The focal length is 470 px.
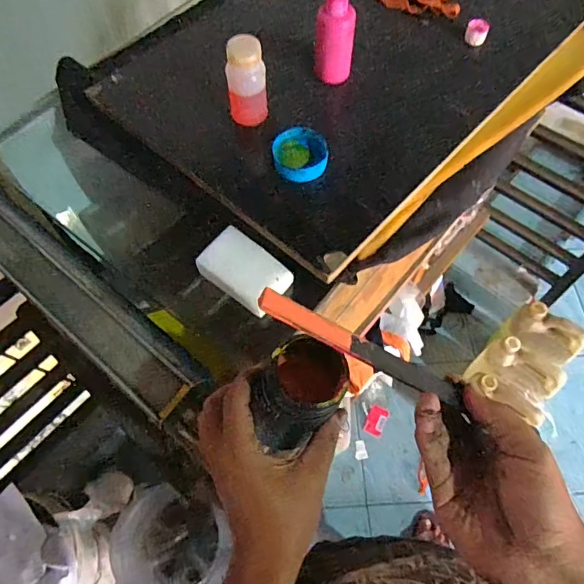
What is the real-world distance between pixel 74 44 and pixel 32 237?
1.529 metres

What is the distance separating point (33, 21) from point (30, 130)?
4.233 ft

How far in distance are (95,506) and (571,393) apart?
135.0 centimetres

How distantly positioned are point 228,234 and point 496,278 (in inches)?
47.91

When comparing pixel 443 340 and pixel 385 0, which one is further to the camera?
pixel 443 340

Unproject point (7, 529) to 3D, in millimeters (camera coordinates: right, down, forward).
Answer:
(-593, 495, 976)

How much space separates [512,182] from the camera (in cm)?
126.3

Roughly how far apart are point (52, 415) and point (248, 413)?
1044 mm

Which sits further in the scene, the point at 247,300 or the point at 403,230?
the point at 403,230

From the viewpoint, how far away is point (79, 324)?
0.475 m

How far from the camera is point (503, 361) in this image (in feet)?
3.946

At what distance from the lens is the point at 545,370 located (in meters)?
1.181

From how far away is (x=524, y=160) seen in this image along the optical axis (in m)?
1.194

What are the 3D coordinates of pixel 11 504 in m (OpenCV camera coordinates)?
(-0.588, 0.447, 0.985)

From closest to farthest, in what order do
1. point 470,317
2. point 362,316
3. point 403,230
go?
point 403,230, point 362,316, point 470,317

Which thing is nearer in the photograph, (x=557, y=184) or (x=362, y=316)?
(x=362, y=316)

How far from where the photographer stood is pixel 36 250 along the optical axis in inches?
19.95

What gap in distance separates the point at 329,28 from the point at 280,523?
0.510 m

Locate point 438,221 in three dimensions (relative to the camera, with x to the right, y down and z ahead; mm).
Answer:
(177, -86, 567)

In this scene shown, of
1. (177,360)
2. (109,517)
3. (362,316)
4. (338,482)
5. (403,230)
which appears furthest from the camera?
(338,482)

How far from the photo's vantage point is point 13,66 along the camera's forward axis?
1.681 m

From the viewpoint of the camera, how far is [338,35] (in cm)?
54.4

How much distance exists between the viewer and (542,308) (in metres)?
1.241
